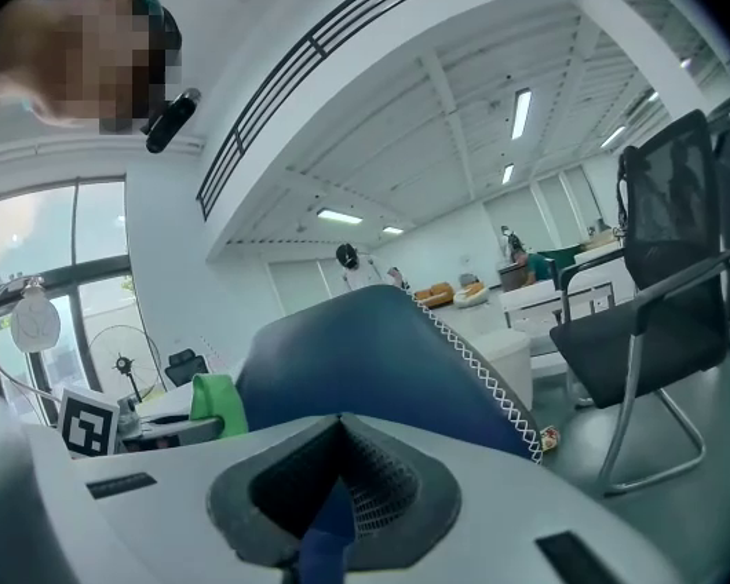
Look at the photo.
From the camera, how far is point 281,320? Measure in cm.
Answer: 32.9 centimetres
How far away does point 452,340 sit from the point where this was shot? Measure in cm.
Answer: 20.5 centimetres
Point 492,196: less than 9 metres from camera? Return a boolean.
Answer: True
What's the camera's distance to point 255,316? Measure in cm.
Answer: 352.3 centimetres
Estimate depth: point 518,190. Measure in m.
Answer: 4.876 metres
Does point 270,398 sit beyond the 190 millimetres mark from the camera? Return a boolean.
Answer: True
